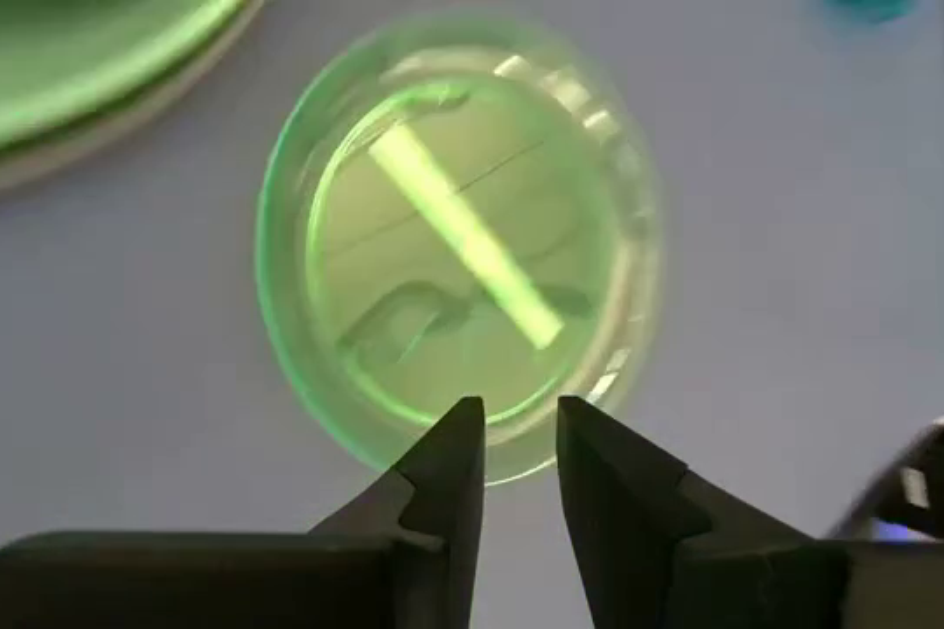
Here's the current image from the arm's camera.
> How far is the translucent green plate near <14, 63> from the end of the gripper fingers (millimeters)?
I estimate 116 mm.
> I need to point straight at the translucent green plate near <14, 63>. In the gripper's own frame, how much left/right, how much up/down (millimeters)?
It's 94 mm left and 65 mm up in the gripper's frame.
